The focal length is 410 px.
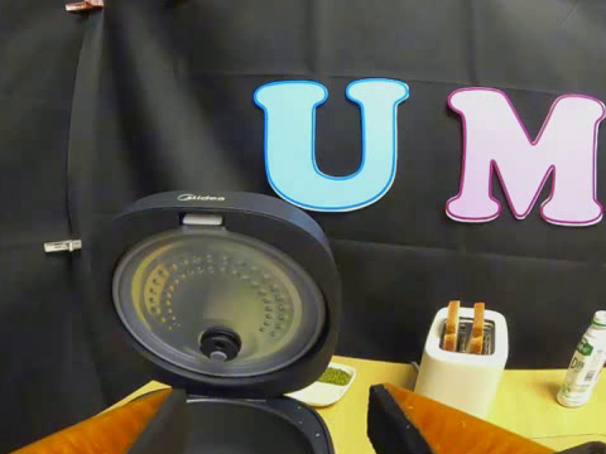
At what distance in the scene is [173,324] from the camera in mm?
395

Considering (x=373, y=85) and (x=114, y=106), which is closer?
(x=373, y=85)

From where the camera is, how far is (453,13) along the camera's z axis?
0.722 m

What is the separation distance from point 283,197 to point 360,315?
1.122ft

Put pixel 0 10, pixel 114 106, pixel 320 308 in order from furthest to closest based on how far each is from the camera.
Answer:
pixel 114 106 → pixel 0 10 → pixel 320 308

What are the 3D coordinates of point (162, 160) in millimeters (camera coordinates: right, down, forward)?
(-332, -177, 899)

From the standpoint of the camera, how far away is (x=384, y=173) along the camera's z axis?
2.690 ft

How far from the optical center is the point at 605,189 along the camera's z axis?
2.232 feet

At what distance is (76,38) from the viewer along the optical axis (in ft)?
2.785

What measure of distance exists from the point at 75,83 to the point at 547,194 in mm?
1177

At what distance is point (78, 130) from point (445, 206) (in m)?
0.908

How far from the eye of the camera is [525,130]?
72.3 cm

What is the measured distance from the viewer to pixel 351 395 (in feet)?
2.248

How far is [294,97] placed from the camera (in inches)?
32.80

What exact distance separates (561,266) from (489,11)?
641mm

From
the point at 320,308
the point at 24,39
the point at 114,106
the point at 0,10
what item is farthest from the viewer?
the point at 114,106

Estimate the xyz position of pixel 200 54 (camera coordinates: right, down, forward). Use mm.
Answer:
(-242, -468, 861)

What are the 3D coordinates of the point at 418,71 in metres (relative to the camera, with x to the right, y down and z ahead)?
(0.249, -0.368, 0.767)

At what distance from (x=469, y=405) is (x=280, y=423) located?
0.315 metres

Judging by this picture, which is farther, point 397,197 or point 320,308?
point 397,197

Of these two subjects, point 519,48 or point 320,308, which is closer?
point 320,308

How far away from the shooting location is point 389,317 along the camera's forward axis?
33.59 inches

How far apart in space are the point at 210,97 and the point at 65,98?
15.59 inches
